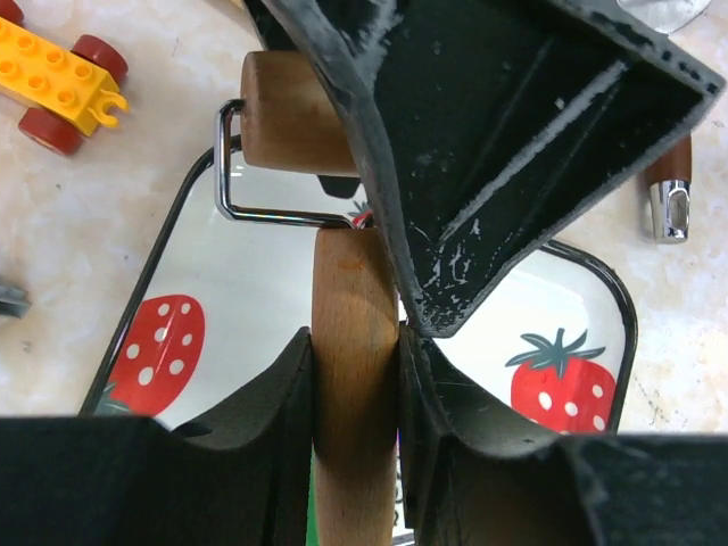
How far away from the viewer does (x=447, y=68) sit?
3.12 inches

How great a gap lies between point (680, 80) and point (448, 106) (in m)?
0.04

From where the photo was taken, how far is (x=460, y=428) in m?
0.08

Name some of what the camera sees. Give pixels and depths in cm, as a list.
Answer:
- roller (356, 296): 12.2 cm
- yellow brick car (10, 63): 24.5 cm

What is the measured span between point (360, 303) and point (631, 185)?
0.873 feet

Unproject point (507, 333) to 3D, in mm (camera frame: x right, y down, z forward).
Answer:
(84, 35, 285)

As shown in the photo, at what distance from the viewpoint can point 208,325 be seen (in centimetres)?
26.4

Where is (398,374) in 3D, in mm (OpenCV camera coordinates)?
(9, 27, 132)

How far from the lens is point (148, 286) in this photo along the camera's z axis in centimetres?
26.3

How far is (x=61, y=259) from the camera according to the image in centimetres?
26.1

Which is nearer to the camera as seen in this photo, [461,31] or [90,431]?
[90,431]

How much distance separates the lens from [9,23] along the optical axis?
0.25 m

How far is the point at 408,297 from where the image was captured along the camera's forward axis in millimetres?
113

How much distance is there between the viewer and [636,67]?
79mm

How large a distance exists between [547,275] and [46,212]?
28.7cm

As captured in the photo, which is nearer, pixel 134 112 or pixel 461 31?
pixel 461 31

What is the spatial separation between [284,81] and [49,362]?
22.4cm

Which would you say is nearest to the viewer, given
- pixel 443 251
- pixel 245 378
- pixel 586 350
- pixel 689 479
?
pixel 689 479
